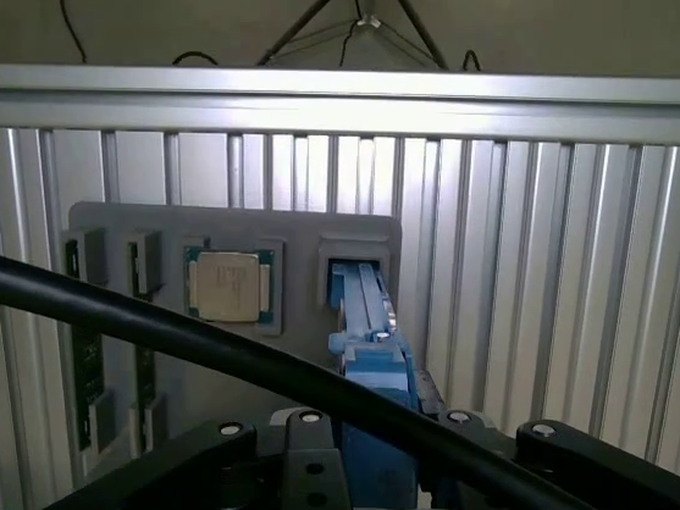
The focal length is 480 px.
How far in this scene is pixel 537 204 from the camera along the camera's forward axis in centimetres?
29.4

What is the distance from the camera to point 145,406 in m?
0.305

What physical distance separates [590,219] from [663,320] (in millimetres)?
84

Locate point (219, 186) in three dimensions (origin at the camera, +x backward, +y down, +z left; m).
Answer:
(-0.297, -0.043, 0.075)

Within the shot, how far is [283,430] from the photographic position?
0.357 ft

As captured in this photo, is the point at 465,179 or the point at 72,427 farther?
the point at 72,427

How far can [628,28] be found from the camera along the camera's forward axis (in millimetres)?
1091

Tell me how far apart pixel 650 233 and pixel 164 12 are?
3.664 feet

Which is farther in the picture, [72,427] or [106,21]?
[106,21]

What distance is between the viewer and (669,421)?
317 millimetres

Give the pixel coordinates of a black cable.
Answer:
[130,314]

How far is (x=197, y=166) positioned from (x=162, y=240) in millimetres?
50

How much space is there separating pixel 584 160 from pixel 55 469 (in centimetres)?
41.2

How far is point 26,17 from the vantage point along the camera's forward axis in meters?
1.087

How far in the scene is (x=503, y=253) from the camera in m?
0.300

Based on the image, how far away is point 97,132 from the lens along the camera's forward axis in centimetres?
29.3

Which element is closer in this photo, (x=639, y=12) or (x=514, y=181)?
(x=514, y=181)

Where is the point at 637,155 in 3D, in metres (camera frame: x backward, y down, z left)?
(-0.289, -0.060, -0.180)

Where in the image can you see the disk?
[368,341]
